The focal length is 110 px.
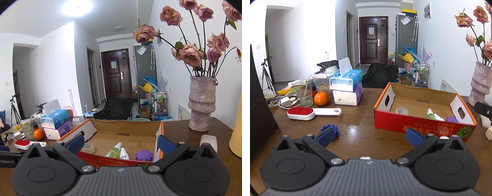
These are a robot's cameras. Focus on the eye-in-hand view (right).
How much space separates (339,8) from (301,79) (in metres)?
2.313

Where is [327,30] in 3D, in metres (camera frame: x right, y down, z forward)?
(-1.024, -1.690, 2.191)

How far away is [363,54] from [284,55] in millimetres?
3158

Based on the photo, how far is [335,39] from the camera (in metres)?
2.353

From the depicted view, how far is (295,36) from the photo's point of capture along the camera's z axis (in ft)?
7.493

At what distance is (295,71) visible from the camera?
2.824 metres

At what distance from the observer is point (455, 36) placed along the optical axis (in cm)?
86.6

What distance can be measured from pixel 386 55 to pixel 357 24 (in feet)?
5.838

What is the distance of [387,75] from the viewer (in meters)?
1.689

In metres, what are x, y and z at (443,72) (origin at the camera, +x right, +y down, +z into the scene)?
(1.020, -0.398, 1.311)

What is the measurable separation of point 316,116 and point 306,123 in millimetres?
51

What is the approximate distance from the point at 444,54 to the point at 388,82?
95.2 cm

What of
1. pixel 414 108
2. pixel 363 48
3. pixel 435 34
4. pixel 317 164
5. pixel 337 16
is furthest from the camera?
pixel 363 48

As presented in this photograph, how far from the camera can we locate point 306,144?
0.075 m

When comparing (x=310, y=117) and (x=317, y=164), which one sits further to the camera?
(x=310, y=117)

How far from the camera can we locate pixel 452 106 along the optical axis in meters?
0.418

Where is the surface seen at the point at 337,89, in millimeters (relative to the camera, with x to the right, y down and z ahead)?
(-131, -44, 434)

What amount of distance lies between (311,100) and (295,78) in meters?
3.337

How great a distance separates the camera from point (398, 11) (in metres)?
3.340

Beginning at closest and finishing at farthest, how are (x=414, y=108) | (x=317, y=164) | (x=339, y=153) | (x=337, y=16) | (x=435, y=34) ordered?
(x=317, y=164) → (x=339, y=153) → (x=414, y=108) → (x=435, y=34) → (x=337, y=16)

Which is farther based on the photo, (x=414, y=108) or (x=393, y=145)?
(x=414, y=108)

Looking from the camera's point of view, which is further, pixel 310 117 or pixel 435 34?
pixel 435 34

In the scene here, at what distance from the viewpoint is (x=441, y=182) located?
3.6 centimetres
